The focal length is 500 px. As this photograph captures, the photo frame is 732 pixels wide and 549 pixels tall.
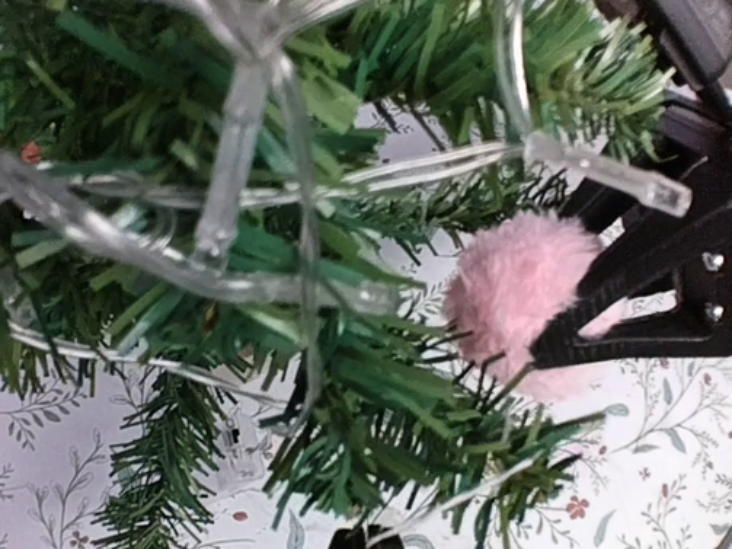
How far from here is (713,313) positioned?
12.9 cm

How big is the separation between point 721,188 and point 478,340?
83 millimetres

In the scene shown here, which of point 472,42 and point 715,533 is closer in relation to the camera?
point 472,42

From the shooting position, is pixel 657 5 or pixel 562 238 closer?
pixel 657 5

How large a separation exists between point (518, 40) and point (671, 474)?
1.259ft

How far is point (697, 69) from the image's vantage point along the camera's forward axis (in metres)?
0.099

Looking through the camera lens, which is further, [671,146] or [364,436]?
[671,146]

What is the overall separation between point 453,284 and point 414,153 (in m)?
0.281

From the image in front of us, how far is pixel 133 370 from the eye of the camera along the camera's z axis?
0.285 m

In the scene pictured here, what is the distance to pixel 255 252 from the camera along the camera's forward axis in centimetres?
6.1

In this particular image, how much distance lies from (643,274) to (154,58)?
5.03 inches

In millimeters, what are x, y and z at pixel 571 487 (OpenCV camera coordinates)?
(142, 145, 301)

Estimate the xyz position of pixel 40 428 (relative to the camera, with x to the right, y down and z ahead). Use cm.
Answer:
(-20.4, 9.4, 25.4)

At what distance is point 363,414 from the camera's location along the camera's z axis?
83mm

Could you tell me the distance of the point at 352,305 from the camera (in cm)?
6.9

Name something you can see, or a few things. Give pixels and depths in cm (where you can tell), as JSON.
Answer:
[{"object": "pink pom-pom", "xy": [521, 296], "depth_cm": 13.3}, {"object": "clear light string", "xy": [245, 172]}]

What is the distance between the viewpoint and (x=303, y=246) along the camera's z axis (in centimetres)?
6.1

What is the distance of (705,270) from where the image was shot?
0.124 m
